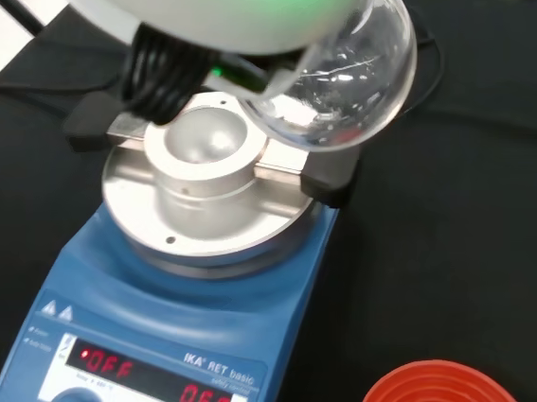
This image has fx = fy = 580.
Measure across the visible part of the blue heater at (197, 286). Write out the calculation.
Physical size ≈ 16.1 cm
Opposite edges: (76, 234), (298, 330)
Size in pixels = √((298 − 76)² + (330 − 234)²) = 242 px
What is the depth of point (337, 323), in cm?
39.9
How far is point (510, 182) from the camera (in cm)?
46.7
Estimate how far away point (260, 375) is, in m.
0.324
